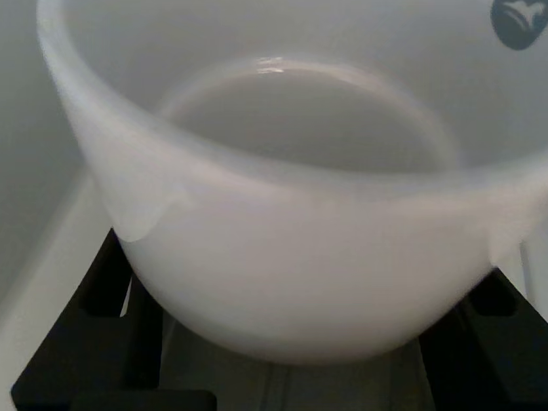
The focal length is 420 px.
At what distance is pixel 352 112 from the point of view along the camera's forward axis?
10.0 centimetres

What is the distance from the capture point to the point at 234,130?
0.326ft

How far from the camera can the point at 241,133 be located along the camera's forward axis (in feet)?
0.327

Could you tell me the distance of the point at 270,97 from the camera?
10.2 centimetres

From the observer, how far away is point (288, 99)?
10.2 centimetres

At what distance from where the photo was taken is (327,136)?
3.95 inches
